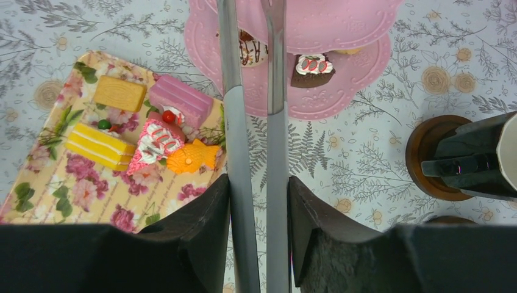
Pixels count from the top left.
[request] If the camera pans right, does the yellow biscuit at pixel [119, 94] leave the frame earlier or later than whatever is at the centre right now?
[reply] Earlier.
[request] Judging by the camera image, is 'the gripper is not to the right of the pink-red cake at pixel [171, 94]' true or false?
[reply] False.
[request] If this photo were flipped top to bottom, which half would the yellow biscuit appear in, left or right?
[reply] Left.
